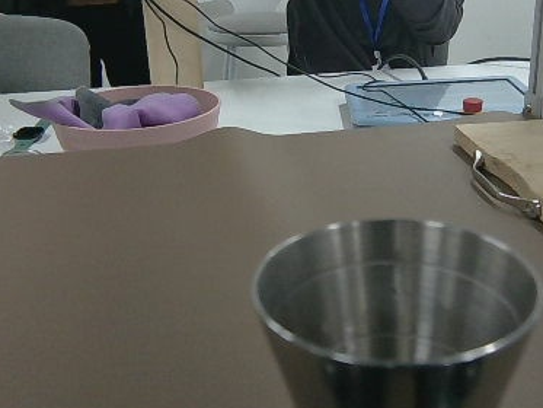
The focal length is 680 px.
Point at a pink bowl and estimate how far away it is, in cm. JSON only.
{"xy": [76, 139], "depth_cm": 72.2}
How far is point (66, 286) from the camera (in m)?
0.406
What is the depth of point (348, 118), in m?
1.081
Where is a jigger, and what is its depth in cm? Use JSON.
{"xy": [399, 321], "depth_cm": 17.6}
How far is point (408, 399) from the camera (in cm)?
13.1
